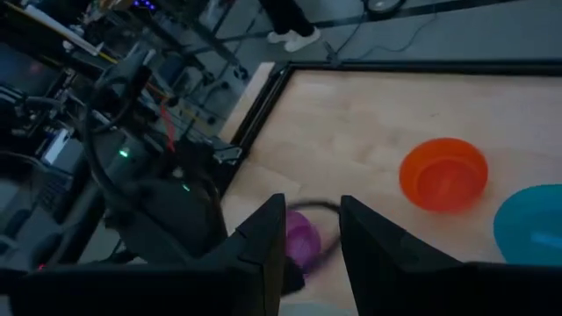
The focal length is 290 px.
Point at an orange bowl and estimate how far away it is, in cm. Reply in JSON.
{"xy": [443, 168], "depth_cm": 46.0}
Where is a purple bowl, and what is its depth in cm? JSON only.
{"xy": [301, 233], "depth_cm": 57.1}
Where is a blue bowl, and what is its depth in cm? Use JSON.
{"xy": [528, 220], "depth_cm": 36.5}
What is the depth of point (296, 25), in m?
2.06
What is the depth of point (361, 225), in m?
0.08
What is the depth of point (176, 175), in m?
0.25
